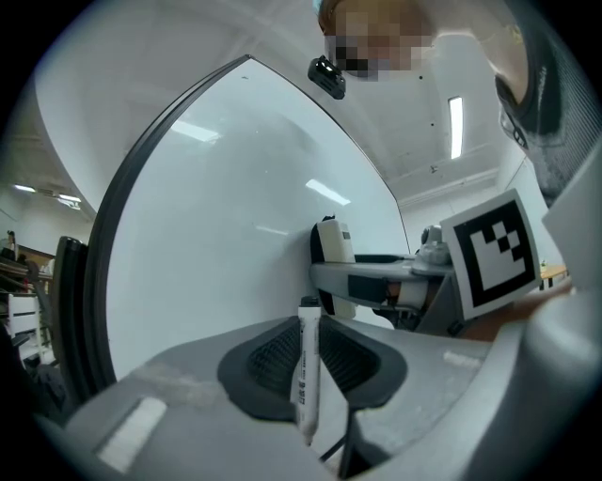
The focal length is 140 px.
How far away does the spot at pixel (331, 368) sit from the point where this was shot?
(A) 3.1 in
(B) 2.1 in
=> A
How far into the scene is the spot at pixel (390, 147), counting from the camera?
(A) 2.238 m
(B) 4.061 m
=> A
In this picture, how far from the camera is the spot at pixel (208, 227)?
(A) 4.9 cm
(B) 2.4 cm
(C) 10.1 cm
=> C
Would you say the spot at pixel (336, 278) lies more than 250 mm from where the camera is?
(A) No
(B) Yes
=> A
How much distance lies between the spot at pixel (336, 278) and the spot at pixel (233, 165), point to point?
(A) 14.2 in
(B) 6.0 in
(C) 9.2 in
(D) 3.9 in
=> B
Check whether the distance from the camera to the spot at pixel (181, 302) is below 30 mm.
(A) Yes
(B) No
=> B
